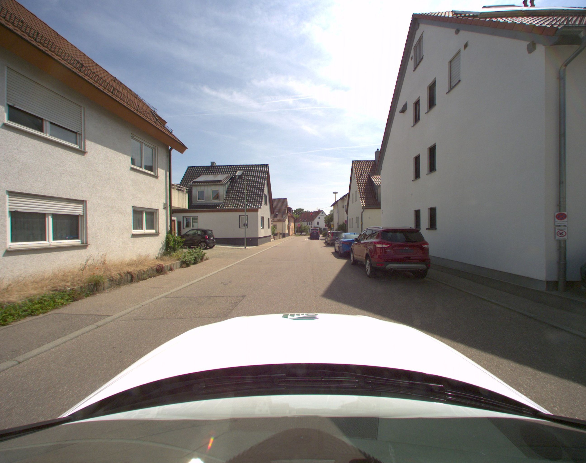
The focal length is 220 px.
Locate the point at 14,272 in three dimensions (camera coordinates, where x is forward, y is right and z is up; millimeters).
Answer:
(4836, -6235, -914)

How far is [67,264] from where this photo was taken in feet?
19.4

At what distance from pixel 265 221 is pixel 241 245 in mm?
5420

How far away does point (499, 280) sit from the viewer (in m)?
6.30

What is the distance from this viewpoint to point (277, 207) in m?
53.9

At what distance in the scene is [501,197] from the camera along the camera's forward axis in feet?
20.9

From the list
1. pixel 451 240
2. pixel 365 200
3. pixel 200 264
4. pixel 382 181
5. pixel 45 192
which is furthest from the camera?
pixel 365 200

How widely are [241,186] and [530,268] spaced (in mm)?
23692

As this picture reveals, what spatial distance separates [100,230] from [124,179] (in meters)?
2.03

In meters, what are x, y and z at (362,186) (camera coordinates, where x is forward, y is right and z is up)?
(23.21, 6.89, 4.57)

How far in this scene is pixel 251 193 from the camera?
24319mm

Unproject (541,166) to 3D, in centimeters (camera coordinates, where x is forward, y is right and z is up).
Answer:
(529, 591, 151)

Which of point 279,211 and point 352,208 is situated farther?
point 279,211

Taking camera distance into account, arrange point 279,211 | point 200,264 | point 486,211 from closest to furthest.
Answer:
point 486,211, point 200,264, point 279,211

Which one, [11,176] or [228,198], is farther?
[228,198]

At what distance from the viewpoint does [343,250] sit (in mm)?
12413

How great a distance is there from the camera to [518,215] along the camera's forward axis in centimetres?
587

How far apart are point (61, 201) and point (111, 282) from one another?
8.31 ft

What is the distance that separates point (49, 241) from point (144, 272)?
7.47ft

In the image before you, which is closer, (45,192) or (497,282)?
(45,192)

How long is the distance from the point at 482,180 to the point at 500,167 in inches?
27.9

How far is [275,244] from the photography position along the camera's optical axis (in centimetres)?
2507

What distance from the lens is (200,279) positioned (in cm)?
727
